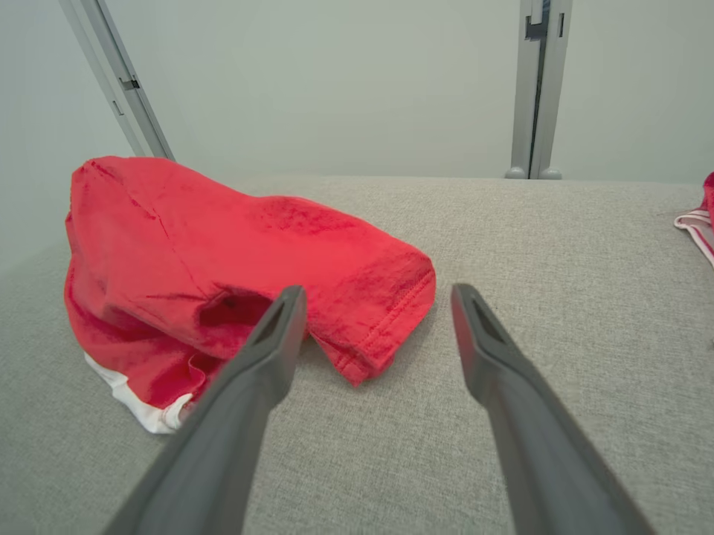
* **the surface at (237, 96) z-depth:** 89.9 cm
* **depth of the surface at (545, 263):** 27.7 cm
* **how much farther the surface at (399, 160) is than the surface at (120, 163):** 51.8 cm
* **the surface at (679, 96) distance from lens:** 57.1 cm
